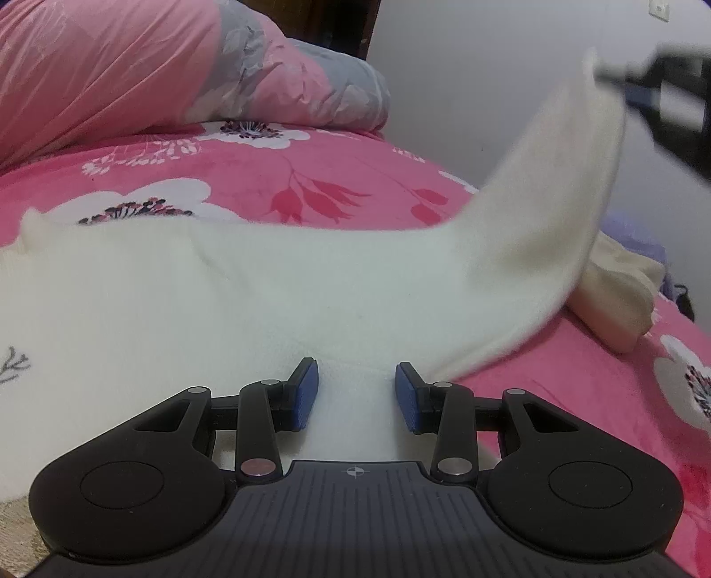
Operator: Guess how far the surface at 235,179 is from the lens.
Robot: approx. 35.4 centimetres
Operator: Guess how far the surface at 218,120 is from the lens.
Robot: approx. 54.3 centimetres
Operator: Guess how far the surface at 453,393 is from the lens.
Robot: approx. 9.8 centimetres
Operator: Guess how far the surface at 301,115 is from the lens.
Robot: approx. 63.3 centimetres
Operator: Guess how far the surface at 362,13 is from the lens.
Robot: approx. 143.1 centimetres
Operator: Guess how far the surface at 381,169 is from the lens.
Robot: approx. 51.3 centimetres
